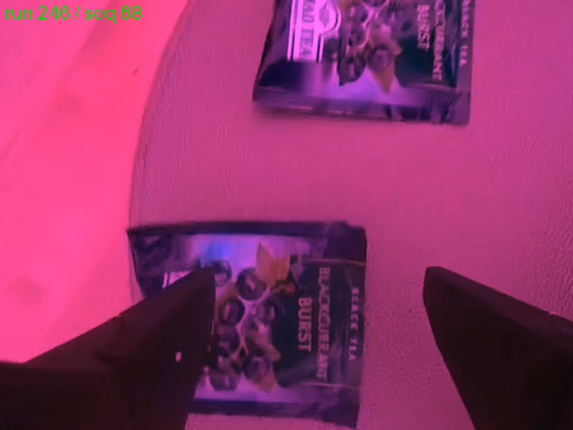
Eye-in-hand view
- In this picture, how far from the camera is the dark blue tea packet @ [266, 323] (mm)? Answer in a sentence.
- Looking through the camera, the dark blue tea packet @ [266, 323] is about 123 mm away.
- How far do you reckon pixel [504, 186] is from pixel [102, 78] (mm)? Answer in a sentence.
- Measured point to point, pixel [504, 186] and pixel [102, 78] are 153 mm apart.
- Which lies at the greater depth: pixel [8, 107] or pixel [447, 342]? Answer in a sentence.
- Between pixel [447, 342] and pixel [8, 107], the one that lies farther from the camera is pixel [8, 107].
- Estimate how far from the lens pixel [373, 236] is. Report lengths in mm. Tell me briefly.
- The picture puts pixel [373, 236] at a depth of 134 mm.
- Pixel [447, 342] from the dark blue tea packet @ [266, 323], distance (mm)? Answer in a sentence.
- Measured in 3D, the distance from pixel [447, 342] to the dark blue tea packet @ [266, 323] is 54 mm.
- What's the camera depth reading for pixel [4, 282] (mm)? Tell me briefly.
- In camera coordinates, pixel [4, 282] has a depth of 139 mm.
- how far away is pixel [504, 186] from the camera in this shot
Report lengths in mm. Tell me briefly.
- In camera coordinates, pixel [504, 186] has a depth of 135 mm.
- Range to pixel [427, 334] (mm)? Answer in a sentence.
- Seen from the camera, pixel [427, 334] lies at a depth of 129 mm.
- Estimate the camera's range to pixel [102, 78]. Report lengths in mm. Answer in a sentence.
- Seen from the camera, pixel [102, 78] lies at a depth of 148 mm.
